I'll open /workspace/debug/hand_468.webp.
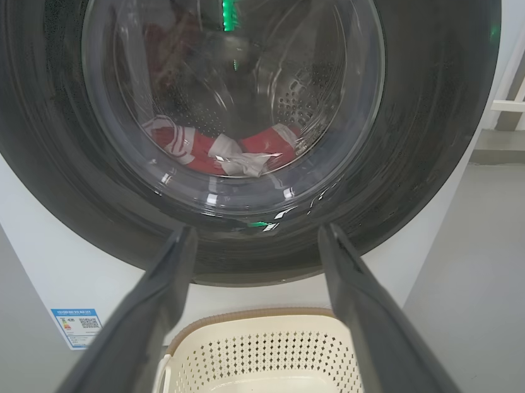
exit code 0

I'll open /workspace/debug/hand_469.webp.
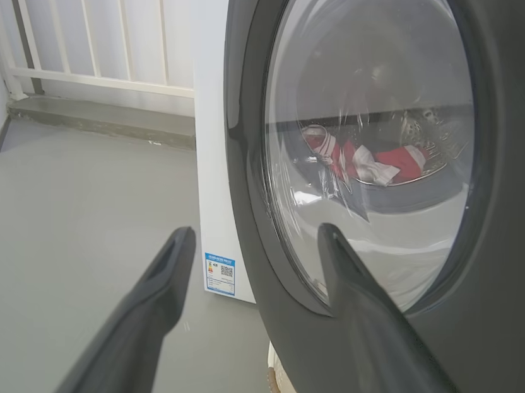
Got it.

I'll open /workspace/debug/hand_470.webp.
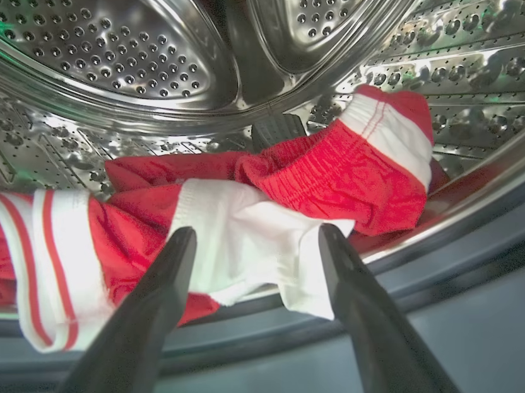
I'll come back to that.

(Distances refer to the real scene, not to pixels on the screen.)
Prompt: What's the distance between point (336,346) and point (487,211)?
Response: 98 millimeters.

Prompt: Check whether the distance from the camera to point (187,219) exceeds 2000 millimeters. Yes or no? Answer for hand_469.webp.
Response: No.

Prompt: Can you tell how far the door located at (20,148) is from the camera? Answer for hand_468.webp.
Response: 295 millimeters.

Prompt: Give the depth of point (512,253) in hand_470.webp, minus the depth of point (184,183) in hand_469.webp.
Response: -954 millimeters.

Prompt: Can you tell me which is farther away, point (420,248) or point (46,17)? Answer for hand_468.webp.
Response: Point (420,248).

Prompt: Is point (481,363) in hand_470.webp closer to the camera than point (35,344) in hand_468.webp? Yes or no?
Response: Yes.

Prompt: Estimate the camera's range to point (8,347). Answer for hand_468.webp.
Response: 555 millimeters.

